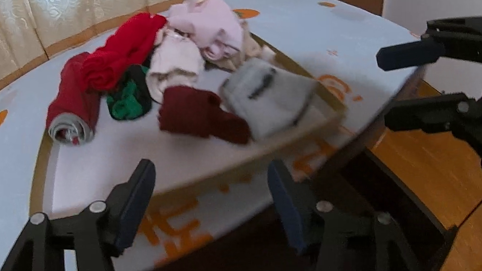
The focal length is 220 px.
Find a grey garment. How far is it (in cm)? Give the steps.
Location: (270, 97)
Endpoints: (246, 61), (295, 124)
Apparent span = sqrt((295 - 246)^2 + (124 - 61)^2) = 80 px
Physical span: about 7.8 cm
Distance from the camera = focal length * physical span / apparent span = 220 * 7.8 / 80 = 21.4 cm
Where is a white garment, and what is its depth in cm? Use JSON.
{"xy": [177, 63], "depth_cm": 22.7}
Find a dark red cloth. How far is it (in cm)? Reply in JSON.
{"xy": [129, 45], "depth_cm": 24.1}
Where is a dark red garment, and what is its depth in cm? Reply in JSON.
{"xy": [79, 102], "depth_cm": 21.6}
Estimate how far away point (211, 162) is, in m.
0.185
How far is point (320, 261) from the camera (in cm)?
4.8
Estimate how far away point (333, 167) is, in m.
0.170
